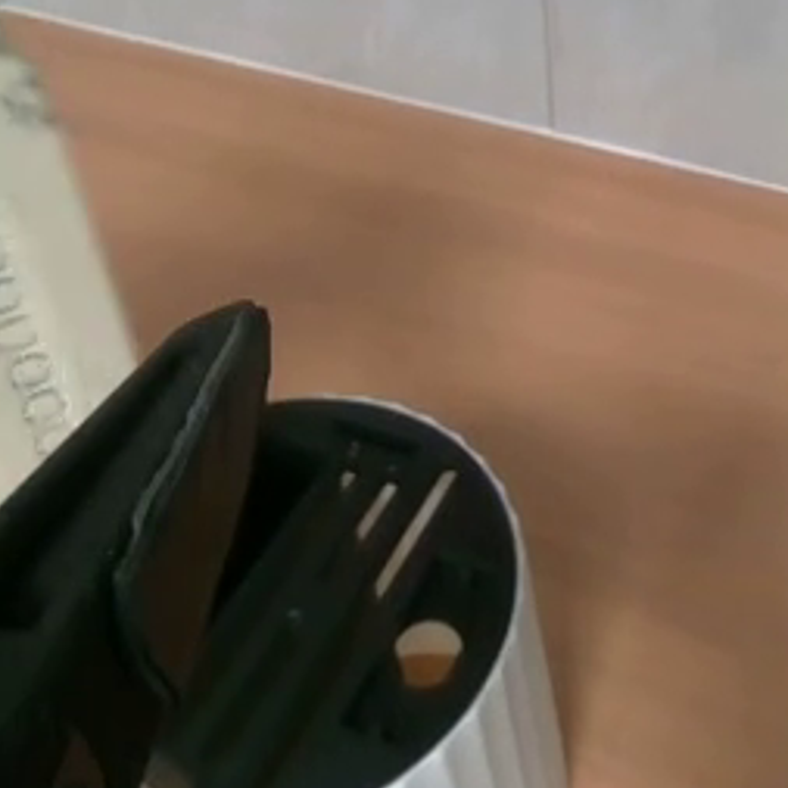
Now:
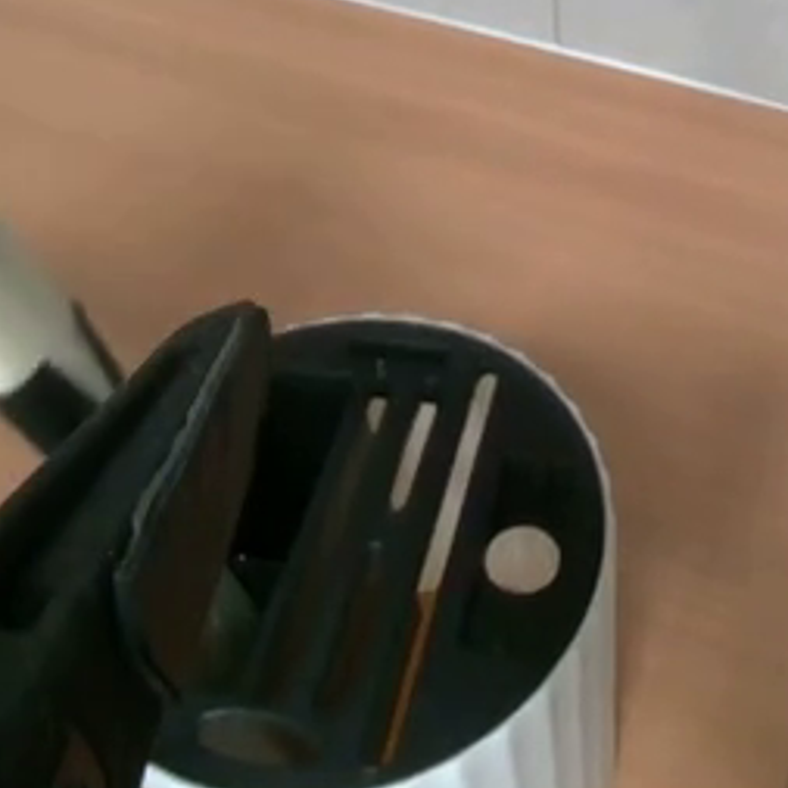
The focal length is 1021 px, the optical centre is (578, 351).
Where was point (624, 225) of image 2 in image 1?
[615, 300]
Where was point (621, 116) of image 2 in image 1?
[611, 196]
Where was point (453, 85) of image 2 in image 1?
[450, 169]
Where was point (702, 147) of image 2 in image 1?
[689, 225]
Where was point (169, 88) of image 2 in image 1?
[179, 175]
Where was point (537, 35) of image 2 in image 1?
[530, 121]
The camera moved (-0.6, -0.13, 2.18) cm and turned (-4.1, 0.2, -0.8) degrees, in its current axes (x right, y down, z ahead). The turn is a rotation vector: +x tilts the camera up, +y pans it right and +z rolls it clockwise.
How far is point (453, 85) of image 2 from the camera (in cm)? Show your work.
Match in image 1: (450, 169)
Lens distortion: small
With the camera's turn undone = (450, 169) rotated by (4.1, -0.2, 0.8) degrees = (447, 91)
Disparity in x = 447 - 453 = -6 px, too small to triangulate
Depth by eye: about 77.7 cm
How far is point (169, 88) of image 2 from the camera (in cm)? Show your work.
Match in image 1: (179, 175)
Lens distortion: small
With the camera's turn undone = (179, 175) rotated by (4.1, -0.2, 0.8) degrees = (172, 93)
Disparity in y = 93 - 88 = 5 px, too small to triangulate
Depth by eye: about 78.2 cm
